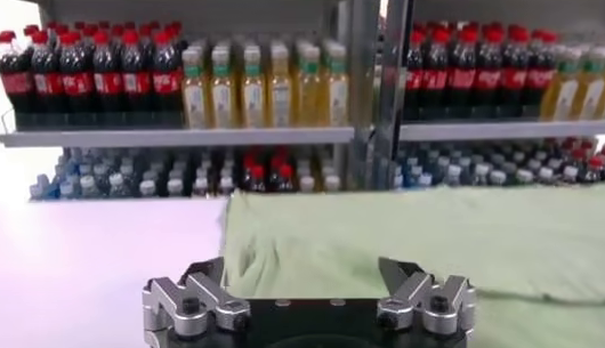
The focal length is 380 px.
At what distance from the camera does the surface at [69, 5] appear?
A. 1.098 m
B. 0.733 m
A
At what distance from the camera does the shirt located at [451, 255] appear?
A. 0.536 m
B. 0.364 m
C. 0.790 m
B
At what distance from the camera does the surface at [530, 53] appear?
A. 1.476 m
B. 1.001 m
B
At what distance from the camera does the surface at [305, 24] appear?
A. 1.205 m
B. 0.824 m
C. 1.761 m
A
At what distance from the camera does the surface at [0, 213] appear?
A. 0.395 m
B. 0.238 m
A
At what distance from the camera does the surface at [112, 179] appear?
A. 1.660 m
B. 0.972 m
B
